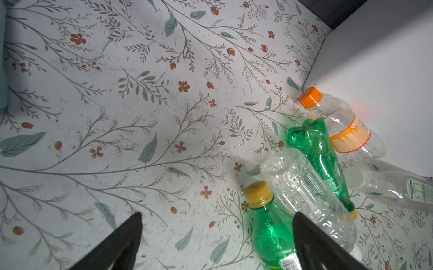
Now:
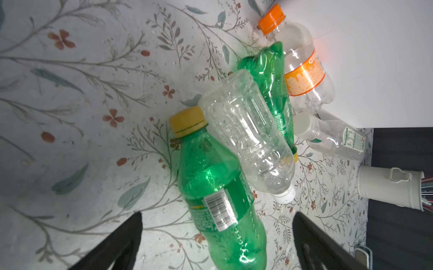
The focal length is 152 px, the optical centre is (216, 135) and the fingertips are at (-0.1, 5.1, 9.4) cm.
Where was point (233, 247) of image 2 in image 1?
out of view
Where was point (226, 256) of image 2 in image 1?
out of view
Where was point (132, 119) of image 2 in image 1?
[216, 191]
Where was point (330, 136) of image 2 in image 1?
[392, 189]
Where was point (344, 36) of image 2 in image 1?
[384, 103]
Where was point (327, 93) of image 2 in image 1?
[377, 148]
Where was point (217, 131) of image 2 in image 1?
[280, 200]
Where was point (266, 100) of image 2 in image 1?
[317, 167]
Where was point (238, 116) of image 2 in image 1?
[297, 189]
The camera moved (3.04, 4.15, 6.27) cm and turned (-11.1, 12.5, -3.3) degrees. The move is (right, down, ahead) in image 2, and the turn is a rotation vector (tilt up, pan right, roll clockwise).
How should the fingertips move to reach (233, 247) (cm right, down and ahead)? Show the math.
In image 1: out of view, so can't triangulate
Depth by eye ≈ 13.0 cm
Right of the camera ≈ 1.5 cm
Down from the camera ≈ 9.0 cm
From the fingertips = (right, down, depth) − fingertips = (1.5, 9.0, 13.0) − (-0.1, 5.1, 9.4) = (1.6, 3.9, 3.6) cm
Is that point where the fingertips would close? no
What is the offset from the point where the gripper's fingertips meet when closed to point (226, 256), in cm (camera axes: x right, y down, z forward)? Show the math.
In image 1: out of view, so can't triangulate
Depth by eye ≈ 13.3 cm
Right of the camera ≈ 0.9 cm
Down from the camera ≈ 9.9 cm
From the fingertips = (right, down, depth) − fingertips = (0.9, 9.9, 13.3) − (-0.1, 5.1, 9.4) = (1.0, 4.8, 3.9) cm
Is that point where the fingertips would close? no
